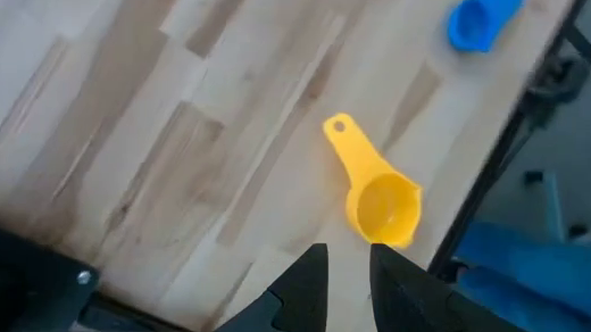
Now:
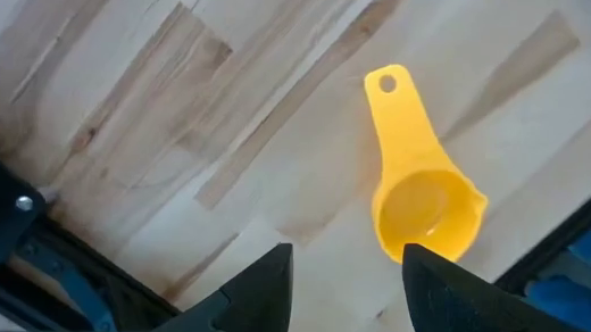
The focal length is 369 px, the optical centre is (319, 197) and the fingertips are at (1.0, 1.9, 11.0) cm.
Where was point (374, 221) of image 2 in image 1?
[352, 221]
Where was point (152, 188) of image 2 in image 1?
[180, 242]
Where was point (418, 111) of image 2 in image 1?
[363, 140]
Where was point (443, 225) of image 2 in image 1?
[397, 211]
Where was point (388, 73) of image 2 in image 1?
[337, 119]
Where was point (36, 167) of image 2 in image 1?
[81, 248]
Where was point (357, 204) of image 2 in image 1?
[336, 213]
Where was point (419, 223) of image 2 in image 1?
[383, 214]
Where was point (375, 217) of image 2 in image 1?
[353, 218]
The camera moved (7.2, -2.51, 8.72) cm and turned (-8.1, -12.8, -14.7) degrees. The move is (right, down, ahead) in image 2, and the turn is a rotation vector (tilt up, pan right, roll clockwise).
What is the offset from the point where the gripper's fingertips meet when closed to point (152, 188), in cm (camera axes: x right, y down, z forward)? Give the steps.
Match in image 1: (180, 242)
Lens distortion: small
With the camera's turn undone = (180, 242) rotated by (8.1, 12.8, 14.7) degrees = (268, 165)
Disparity in x = 268 - 152 = 116 px
Pixels from centre = 268 - 319 = -51 px
Depth = (focal length * move right - pixels from centre * move ahead) / disparity = (369 * 7.2 - (-51) * 8.72) / 116 = (2656.8 - (-444.72)) / 116 = 3101.52 / 116 = 26.7 cm
Right of the camera = (x - centre x) * depth / focal length = (152 - 319) * 26.7 / 369 = -12.1 cm
Down from the camera = (y - centre y) * depth / focal length = (188 - 197) * 26.7 / 369 = -0.7 cm
From the fingertips = (right, down, depth) - fingertips = (-12.1, -0.7, 26.7) - (1.0, 1.9, 11.0) = (-13.1, -2.6, 15.7) cm
If I closed now, would that point be between the fingertips? no
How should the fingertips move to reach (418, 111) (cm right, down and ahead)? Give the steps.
Match in image 1: (363, 140)
Lens distortion: small
With the camera's turn undone = (363, 140) rotated by (8.1, 12.8, 14.7) degrees = (474, 106)
Disparity in x = 474 - 418 = 56 px
Pixels from centre = 474 - 319 = 155 px
Depth = (focal length * move right - pixels from centre * move ahead) / disparity = (369 * 7.2 - 155 * 8.72) / 56 = (2656.8 - 1351.6) / 56 = 1305.2 / 56 = 23.3 cm
Right of the camera = (x - centre x) * depth / focal length = (418 - 319) * 23.3 / 369 = 6.3 cm
Down from the camera = (y - centre y) * depth / focal length = (111 - 197) * 23.3 / 369 = -5.4 cm
From the fingertips = (right, down, depth) - fingertips = (6.3, -5.4, 23.3) - (1.0, 1.9, 11.0) = (5.3, -7.3, 12.3) cm
If I closed now, would that point be between the fingertips? no
